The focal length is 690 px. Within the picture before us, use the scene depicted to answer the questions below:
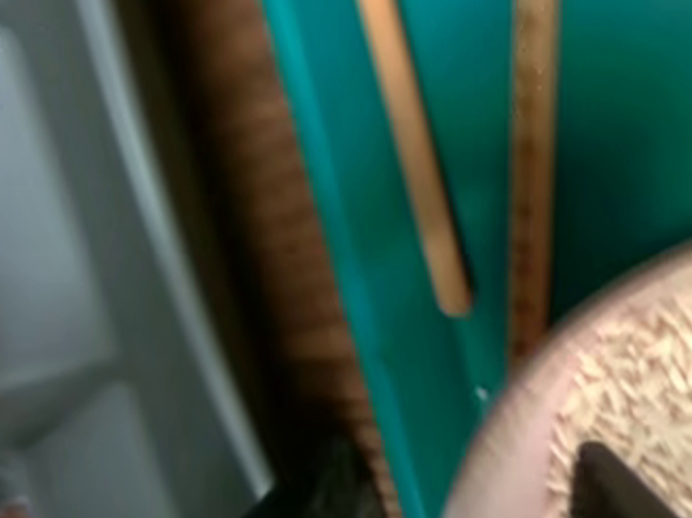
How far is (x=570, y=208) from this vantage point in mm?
125

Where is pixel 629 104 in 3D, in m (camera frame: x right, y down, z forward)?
(0.051, -0.028, 0.116)

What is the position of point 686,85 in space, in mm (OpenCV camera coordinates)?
(60, -31, 112)

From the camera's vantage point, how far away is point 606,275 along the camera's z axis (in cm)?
12.6

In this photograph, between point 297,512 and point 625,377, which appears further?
point 625,377

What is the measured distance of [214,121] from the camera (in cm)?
14.3

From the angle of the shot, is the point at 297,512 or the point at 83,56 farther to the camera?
the point at 83,56

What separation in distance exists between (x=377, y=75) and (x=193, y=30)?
0.124 feet

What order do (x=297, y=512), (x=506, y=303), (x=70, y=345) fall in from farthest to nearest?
(x=506, y=303), (x=70, y=345), (x=297, y=512)

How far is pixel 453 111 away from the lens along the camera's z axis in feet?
0.422

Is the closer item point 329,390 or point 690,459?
point 690,459

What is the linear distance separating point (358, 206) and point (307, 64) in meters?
0.028

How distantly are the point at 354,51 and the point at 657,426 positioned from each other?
87mm

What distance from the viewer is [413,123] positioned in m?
0.130

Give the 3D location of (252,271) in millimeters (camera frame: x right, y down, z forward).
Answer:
(-19, 2, 149)

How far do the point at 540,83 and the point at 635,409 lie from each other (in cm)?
6.0

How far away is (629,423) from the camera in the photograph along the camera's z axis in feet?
0.371

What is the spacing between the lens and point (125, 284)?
116 millimetres

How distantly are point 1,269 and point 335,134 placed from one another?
58 millimetres

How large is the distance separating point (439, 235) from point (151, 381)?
0.186ft

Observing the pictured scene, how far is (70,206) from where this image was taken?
0.110 metres

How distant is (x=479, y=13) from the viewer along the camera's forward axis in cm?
12.2

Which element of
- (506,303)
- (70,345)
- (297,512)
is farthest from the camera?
(506,303)
